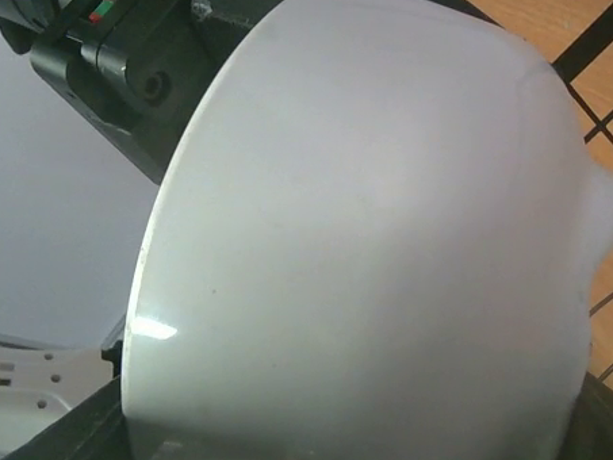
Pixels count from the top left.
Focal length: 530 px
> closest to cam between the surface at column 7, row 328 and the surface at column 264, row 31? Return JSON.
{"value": "surface at column 264, row 31"}
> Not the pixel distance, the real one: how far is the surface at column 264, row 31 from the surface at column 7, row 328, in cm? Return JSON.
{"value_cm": 77.3}
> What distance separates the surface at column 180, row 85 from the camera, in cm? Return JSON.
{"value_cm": 12.1}
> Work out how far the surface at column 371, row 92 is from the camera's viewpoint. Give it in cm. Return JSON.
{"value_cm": 7.4}
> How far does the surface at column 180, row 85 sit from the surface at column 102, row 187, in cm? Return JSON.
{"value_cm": 57.7}
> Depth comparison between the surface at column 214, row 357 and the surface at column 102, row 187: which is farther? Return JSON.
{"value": "surface at column 102, row 187"}
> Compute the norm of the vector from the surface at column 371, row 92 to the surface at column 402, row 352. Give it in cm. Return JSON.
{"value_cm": 3.6}
